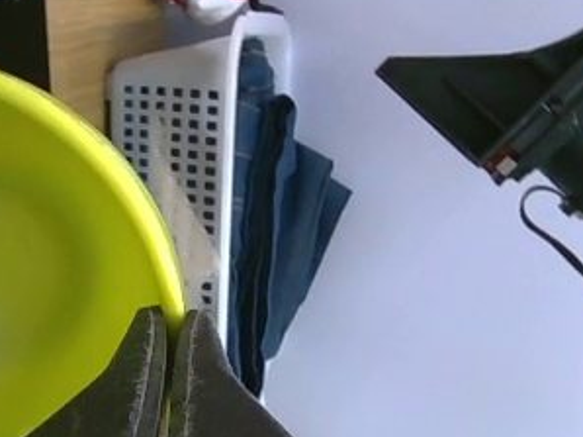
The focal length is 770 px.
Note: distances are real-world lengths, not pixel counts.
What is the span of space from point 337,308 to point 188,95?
0.343 meters

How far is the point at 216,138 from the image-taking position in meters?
0.521

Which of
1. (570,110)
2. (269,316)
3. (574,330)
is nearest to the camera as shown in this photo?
(570,110)

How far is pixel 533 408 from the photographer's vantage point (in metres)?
0.778

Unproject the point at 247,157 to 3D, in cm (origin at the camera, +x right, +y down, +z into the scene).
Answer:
(-3.5, -4.6, 59.0)

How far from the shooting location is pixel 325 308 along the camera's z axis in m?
0.797

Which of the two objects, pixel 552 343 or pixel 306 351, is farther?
pixel 306 351

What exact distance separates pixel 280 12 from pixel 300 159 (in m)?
0.138

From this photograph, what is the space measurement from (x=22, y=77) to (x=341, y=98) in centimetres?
45.5

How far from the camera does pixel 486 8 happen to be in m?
0.698

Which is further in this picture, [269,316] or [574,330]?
[574,330]

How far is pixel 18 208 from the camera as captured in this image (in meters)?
0.167

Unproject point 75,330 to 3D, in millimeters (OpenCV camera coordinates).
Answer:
(-50, 26, 173)

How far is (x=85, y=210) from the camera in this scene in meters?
0.162

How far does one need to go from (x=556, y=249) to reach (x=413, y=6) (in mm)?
257

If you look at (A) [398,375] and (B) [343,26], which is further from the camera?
(A) [398,375]

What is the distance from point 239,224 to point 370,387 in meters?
0.310

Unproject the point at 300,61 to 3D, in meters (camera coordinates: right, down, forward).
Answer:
(0.007, -0.150, 0.744)

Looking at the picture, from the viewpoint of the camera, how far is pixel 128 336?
127 millimetres

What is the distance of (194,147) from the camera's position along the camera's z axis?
529 millimetres

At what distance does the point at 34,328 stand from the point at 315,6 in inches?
23.67

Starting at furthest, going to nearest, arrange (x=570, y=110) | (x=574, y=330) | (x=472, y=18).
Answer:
(x=574, y=330) → (x=472, y=18) → (x=570, y=110)

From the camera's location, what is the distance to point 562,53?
415 mm
